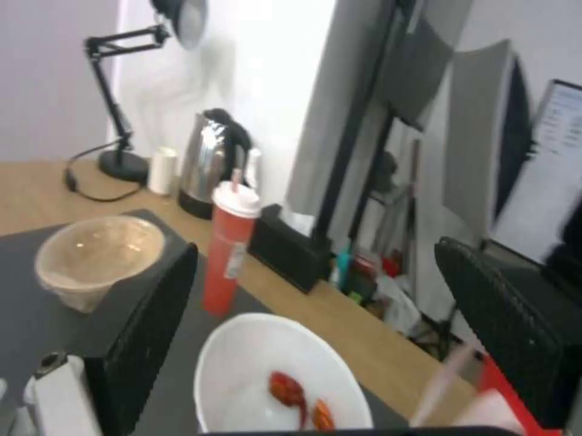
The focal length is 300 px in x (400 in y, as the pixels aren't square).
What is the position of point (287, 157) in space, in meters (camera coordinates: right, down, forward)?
(-0.018, -0.138, 0.876)

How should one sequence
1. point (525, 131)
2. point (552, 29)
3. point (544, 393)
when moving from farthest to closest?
point (552, 29)
point (525, 131)
point (544, 393)

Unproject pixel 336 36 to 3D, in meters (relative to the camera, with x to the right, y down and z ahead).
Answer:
(0.119, -0.381, 0.814)

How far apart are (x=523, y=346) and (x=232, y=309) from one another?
57.5 cm

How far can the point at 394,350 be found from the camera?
714mm

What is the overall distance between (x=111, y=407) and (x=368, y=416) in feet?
1.28

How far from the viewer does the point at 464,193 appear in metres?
1.62

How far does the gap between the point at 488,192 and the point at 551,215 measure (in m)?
1.34

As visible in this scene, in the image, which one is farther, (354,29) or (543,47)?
(543,47)

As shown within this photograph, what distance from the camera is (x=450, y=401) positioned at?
2.102ft

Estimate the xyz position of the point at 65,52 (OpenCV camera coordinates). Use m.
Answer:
(-0.814, -0.445, 1.035)

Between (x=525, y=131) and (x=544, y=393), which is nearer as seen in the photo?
(x=544, y=393)

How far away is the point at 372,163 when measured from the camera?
1368mm

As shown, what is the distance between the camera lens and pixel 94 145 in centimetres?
121.2

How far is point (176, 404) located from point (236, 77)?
0.74m

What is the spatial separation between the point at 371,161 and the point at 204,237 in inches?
34.00

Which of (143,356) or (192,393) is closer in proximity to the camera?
(143,356)

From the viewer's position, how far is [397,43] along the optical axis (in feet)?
2.91

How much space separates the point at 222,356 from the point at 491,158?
144.1 cm

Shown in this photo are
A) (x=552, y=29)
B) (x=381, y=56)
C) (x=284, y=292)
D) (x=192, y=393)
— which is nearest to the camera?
(x=192, y=393)

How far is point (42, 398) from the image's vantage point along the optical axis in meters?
0.06

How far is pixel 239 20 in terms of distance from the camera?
0.89 metres

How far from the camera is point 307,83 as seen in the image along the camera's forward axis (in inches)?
32.17
